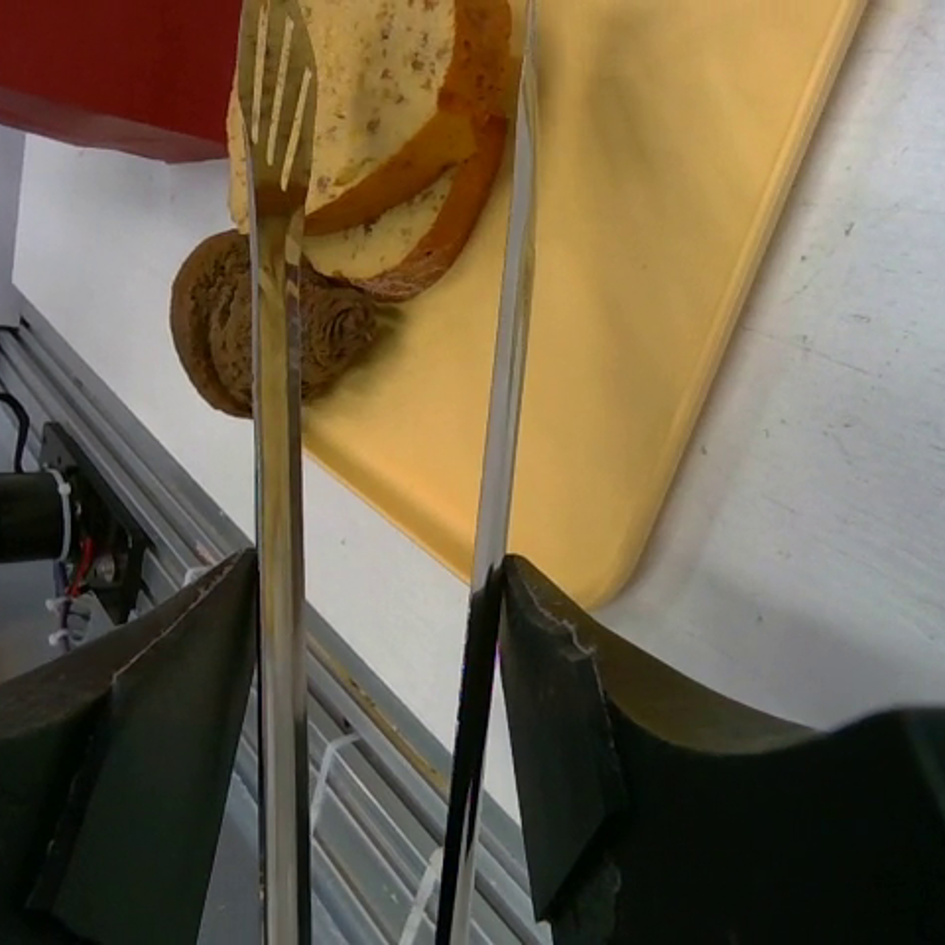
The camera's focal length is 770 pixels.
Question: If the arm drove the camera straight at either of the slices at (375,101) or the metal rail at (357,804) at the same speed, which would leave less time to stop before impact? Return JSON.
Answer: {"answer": "the slices"}

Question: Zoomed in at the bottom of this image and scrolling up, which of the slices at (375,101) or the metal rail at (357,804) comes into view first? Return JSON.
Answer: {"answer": "the metal rail"}

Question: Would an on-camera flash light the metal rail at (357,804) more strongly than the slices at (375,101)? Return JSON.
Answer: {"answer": "no"}

